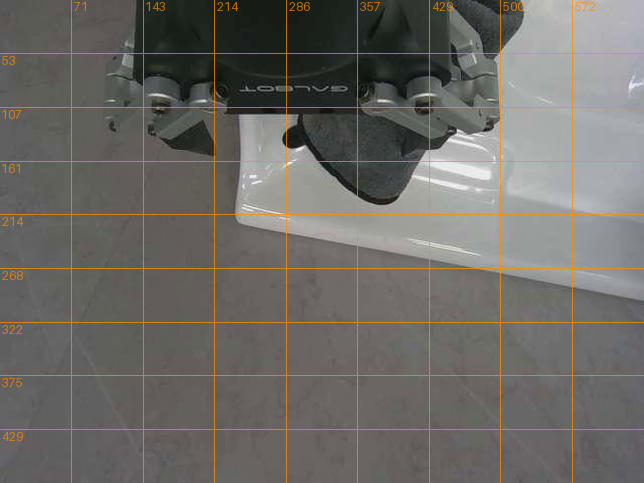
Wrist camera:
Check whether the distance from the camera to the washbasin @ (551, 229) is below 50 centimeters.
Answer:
Yes
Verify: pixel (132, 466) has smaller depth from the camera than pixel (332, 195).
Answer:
Yes
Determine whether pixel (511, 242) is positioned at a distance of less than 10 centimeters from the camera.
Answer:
No
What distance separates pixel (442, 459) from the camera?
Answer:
27.0 centimeters
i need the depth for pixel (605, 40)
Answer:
27.5 centimeters
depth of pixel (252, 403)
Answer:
27.2 centimeters
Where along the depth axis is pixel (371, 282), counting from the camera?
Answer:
33.0 centimeters
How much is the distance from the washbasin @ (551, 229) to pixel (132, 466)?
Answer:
37.0 centimeters
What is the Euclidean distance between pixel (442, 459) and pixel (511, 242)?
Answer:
18.3 centimeters
